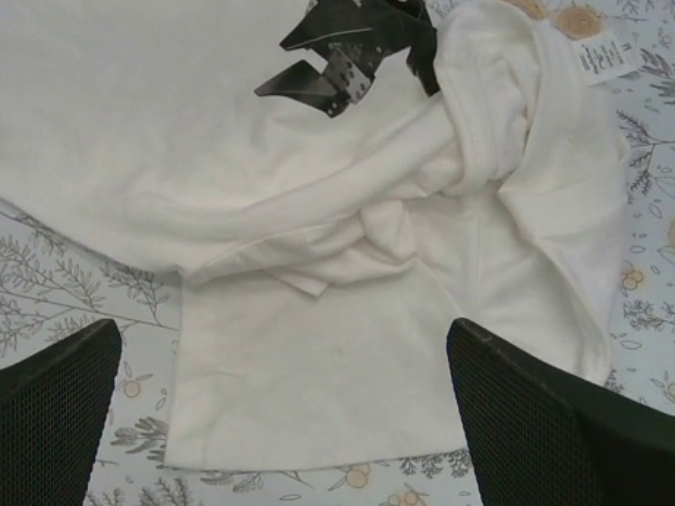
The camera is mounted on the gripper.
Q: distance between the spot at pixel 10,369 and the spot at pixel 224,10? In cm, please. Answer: I get 33.7 centimetres.
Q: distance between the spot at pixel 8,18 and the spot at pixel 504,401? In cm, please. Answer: I get 42.1 centimetres.
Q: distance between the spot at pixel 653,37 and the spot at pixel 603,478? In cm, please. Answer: I get 39.8 centimetres.
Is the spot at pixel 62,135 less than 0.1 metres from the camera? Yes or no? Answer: No.
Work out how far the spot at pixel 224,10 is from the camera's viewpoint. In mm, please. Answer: The spot at pixel 224,10 sits about 382 millimetres away.
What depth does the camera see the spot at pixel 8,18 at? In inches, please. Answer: The spot at pixel 8,18 sits about 15.0 inches away.
